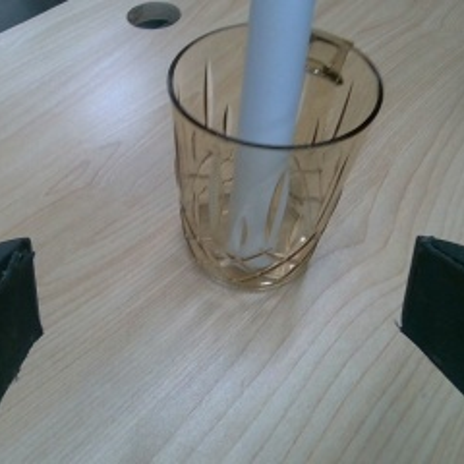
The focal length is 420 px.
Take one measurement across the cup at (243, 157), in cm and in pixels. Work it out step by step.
Physical size ≈ 6.3 cm
Opposite edges: (176, 157), (352, 157)
Size in pixels = 352 − 176 = 176 px
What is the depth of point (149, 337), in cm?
20.2
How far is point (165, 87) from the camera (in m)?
0.316
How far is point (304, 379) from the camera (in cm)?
18.8
